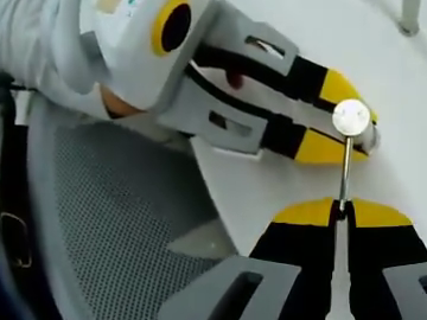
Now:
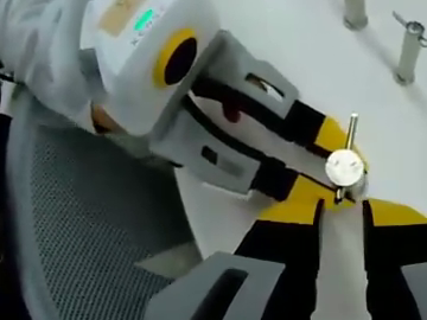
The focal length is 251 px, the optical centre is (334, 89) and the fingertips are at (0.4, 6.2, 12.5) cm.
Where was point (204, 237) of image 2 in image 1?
[226, 210]
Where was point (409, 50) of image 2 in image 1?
[410, 0]
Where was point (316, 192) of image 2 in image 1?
[325, 146]
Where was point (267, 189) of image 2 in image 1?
[276, 146]
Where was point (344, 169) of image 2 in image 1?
[351, 118]
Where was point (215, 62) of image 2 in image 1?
[213, 29]
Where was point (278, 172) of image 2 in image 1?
[286, 129]
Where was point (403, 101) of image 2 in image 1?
[408, 50]
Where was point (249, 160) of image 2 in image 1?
[256, 119]
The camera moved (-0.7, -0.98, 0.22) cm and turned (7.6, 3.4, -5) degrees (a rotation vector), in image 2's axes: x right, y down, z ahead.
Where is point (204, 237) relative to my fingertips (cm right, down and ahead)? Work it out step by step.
In image 1: (226, 210)
Lens distortion: too large to triangulate
Estimated depth ≈ 15.8 cm
Right of the camera ≈ -10.5 cm
Down from the camera ≈ 12.1 cm
From the fingertips = (right, down, depth) - fingertips = (-10.5, 12.1, 15.8) - (0.4, 6.2, 12.5) = (-10.9, 5.9, 3.3) cm
Between the fingers? no
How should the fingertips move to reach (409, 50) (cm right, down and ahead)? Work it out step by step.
In image 1: (410, 0)
Lens distortion: too large to triangulate
Estimated depth ≈ 17.7 cm
Right of the camera ≈ 5.6 cm
Down from the camera ≈ -2.9 cm
From the fingertips = (right, down, depth) - fingertips = (5.6, -2.9, 17.7) - (0.4, 6.2, 12.5) = (5.2, -9.1, 5.2) cm
Between the fingers? no
